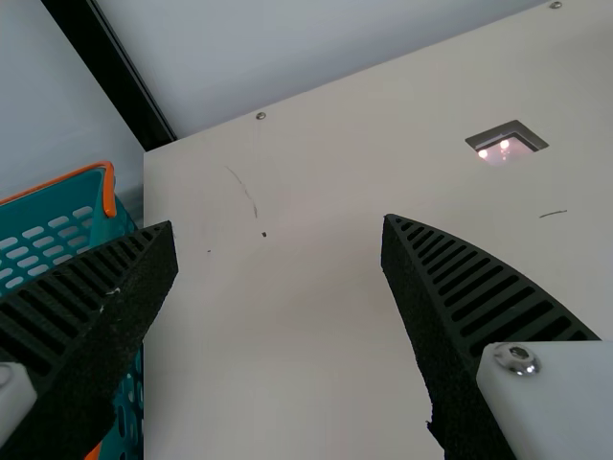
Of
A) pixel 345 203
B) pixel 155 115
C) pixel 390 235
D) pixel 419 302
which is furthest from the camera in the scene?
pixel 155 115

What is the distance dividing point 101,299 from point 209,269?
27.6 cm

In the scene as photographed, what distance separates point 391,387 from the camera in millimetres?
262

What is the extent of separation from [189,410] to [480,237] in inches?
10.82

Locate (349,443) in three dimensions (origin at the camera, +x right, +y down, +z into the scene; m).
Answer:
(0.028, 0.146, 0.246)

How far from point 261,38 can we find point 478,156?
31.7cm

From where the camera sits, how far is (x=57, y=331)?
3.18 inches

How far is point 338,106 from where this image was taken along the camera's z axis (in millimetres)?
478

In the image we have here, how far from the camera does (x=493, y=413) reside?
2.52 inches

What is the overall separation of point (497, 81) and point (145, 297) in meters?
0.471

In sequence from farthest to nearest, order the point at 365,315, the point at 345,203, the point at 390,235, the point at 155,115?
the point at 155,115
the point at 345,203
the point at 365,315
the point at 390,235

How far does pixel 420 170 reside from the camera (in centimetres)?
38.1

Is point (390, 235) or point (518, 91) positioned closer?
point (390, 235)

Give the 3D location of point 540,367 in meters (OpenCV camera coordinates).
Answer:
(0.042, 0.026, 0.066)

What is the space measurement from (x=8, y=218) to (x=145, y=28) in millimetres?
277

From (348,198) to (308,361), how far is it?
6.51 inches

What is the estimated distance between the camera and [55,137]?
1.645ft

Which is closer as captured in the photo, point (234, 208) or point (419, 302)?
point (419, 302)

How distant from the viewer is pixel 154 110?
488 mm

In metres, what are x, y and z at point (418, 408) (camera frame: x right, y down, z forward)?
(0.075, 0.124, 0.249)

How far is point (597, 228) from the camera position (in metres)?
0.299

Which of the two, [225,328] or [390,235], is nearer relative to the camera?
[390,235]

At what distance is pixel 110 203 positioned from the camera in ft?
1.171
